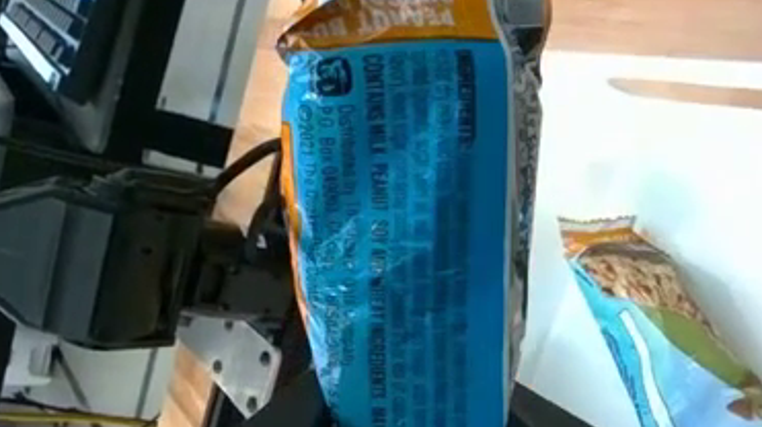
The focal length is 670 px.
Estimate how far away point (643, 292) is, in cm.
20.2
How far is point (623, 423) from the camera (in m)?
0.235
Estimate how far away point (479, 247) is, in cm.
7.8
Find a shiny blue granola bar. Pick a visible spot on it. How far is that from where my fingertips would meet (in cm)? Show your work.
Where the fingertips would meet: pixel (406, 399), depth ~ 11.0 cm
Shiny blue granola bar: pixel (413, 259), depth ~ 7.9 cm
Ahead = object depth - fingertip depth = 7.9 - 11.0 = -3.1 cm
Right of the fingertips ~ -0.2 cm
Down from the fingertips ~ -2.2 cm
Straight-line distance = sqrt(ahead**2 + right**2 + down**2) = sqrt((-3.1)**2 + (-0.2)**2 + (-2.2)**2) = 3.8 cm
